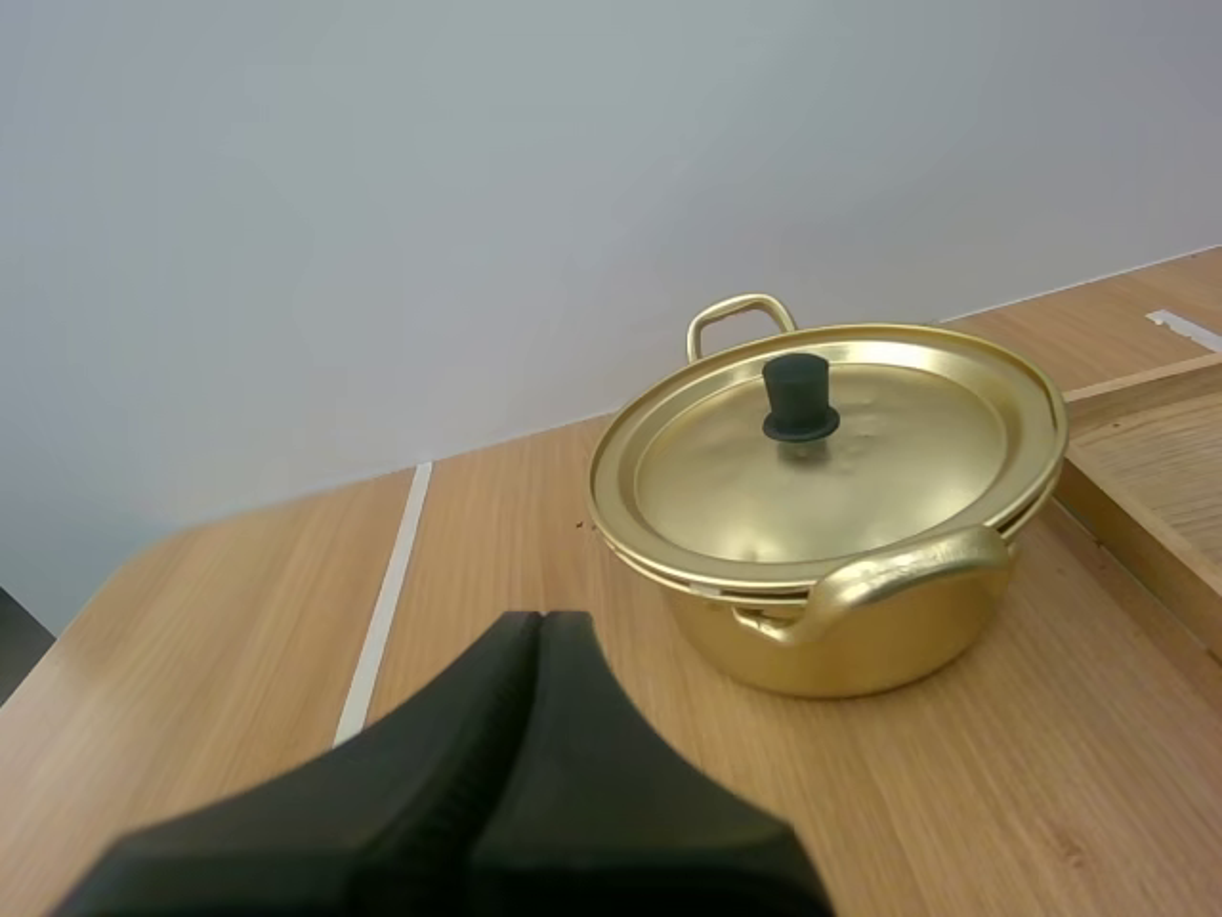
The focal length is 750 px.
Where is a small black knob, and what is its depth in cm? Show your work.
Position in the image: (800, 400)
Endpoints: (800, 352), (800, 442)
Span in pixels = 442 - 352 = 90 px
Real span ≈ 3.2 cm
Distance from the camera = focal length × real span / span in pixels = 750 × 3.2 / 90 = 26.7 cm
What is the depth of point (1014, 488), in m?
0.215
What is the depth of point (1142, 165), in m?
0.431
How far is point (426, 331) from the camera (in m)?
0.454
